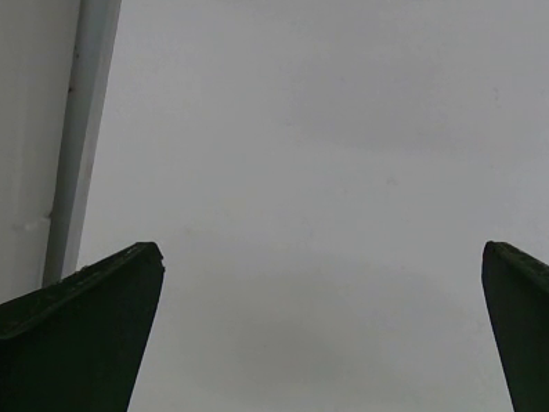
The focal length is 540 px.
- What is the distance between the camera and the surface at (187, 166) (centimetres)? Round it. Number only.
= 41
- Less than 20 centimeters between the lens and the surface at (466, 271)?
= no
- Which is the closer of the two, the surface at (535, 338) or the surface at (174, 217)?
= surface at (535, 338)
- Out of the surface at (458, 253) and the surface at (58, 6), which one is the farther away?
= surface at (58, 6)
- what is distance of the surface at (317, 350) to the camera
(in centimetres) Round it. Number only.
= 35
